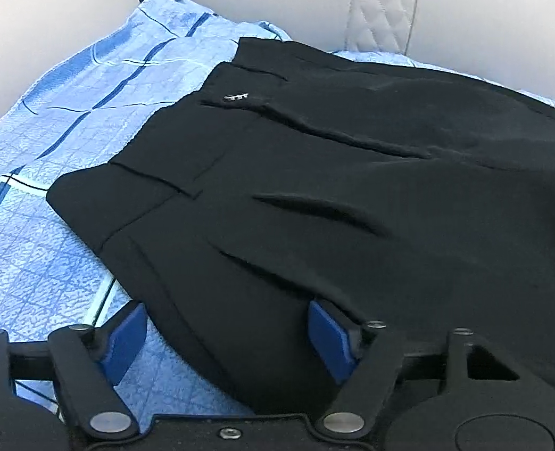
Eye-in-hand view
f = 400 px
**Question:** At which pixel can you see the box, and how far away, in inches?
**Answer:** No box in view

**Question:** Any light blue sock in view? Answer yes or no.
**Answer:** No

**Question:** What depth would a depth sensor at the camera report for the blue checked sheet at (18,206)?
**Answer:** 7.9 inches

